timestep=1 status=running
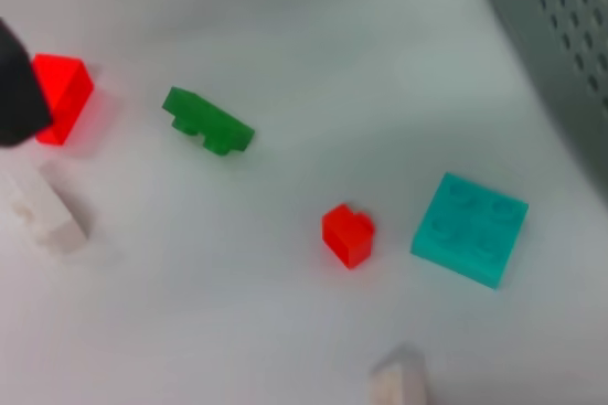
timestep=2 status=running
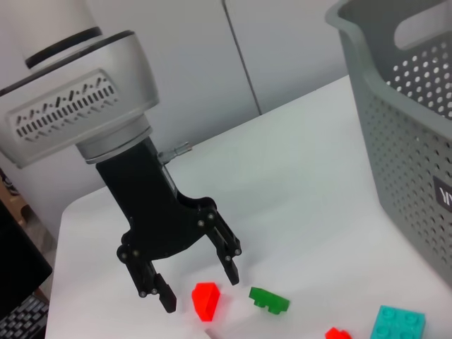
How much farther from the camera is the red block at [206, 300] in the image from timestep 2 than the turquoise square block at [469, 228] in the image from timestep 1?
15.5 centimetres

